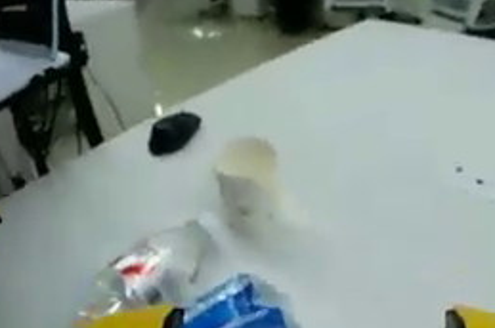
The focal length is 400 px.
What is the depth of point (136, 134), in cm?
61.8
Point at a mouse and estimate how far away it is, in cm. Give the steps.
Pixel: (176, 130)
Opposite edges: (150, 142), (200, 122)
Apparent span = sqrt((200 - 150)^2 + (142 - 122)^2) = 54 px
True span ≈ 8.1 cm
Depth = focal length * true span / apparent span = 400 * 8.1 / 54 = 60.0 cm
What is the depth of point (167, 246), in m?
0.324
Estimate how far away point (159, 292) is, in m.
0.299
